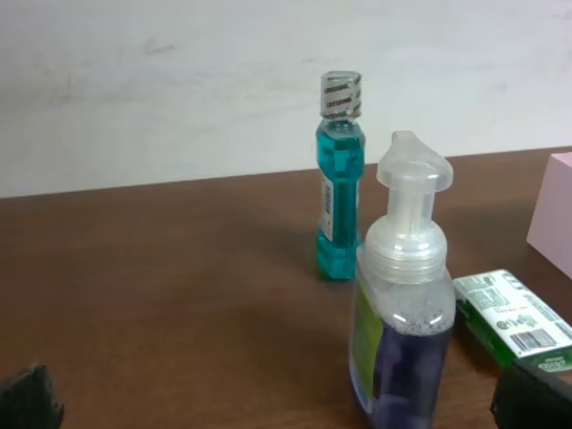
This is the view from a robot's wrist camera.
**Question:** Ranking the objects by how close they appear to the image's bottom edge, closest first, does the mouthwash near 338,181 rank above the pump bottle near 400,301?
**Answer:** No

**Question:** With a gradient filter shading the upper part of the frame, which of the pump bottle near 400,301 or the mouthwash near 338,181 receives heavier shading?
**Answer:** The mouthwash

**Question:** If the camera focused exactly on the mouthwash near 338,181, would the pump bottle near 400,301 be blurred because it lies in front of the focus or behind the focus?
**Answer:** In front of the focus

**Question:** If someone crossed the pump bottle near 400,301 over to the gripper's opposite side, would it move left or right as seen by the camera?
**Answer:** Left

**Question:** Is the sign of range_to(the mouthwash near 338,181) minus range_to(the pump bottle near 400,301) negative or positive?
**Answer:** Positive

